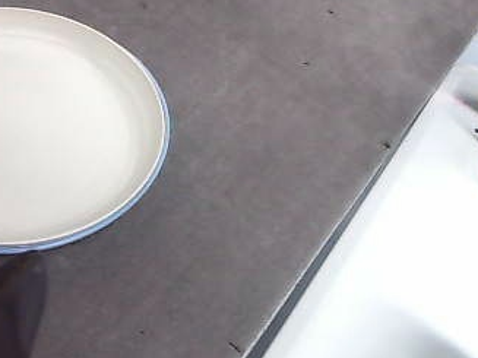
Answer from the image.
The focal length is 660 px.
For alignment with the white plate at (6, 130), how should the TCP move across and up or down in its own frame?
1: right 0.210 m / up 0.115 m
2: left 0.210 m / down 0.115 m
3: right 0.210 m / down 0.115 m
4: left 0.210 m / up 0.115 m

2

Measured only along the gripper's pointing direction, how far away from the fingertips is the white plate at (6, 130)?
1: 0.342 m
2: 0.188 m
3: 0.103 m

1

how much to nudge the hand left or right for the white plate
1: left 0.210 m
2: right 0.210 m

1

